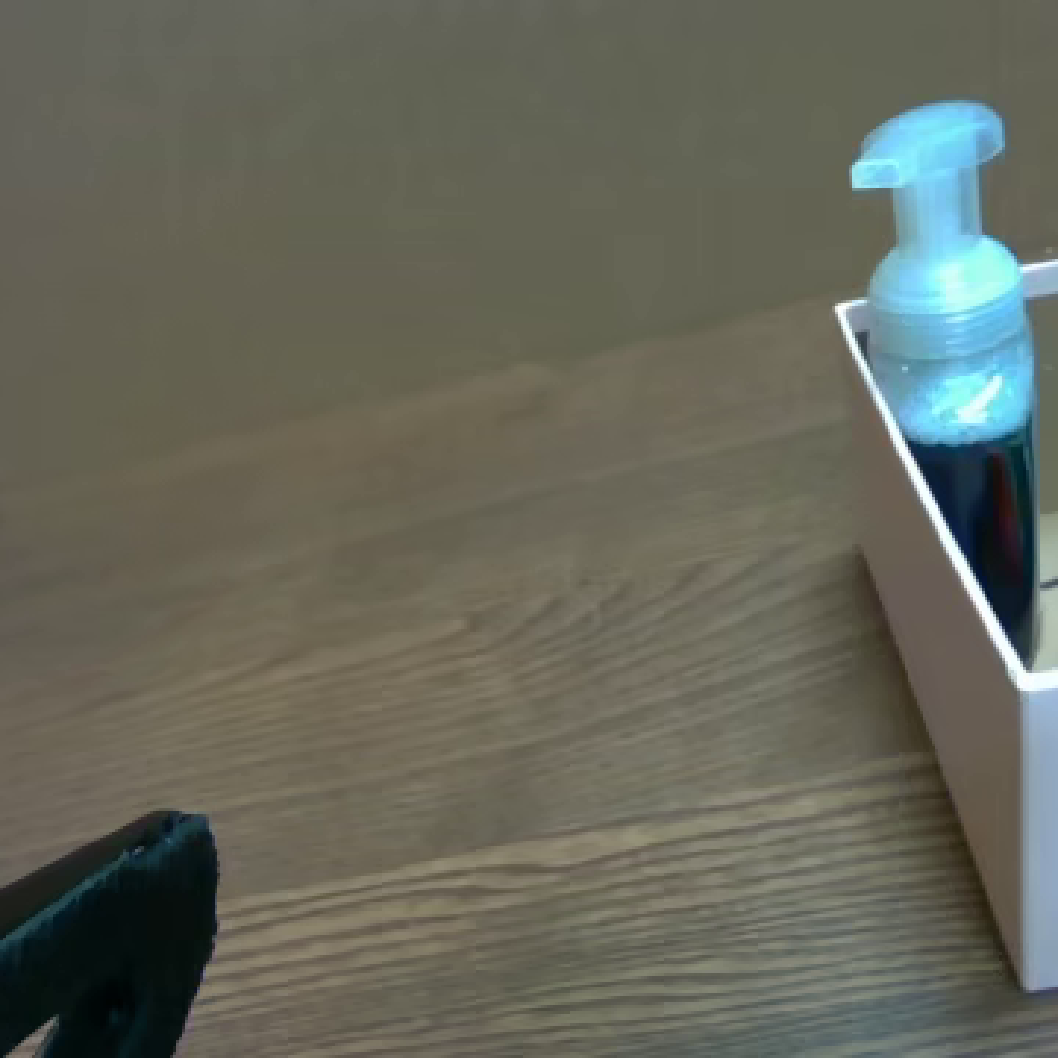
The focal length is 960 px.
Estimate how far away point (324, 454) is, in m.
0.558
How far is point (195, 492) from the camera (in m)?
0.550
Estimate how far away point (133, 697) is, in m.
0.399
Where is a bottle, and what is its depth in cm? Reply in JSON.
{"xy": [947, 336], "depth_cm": 25.6}
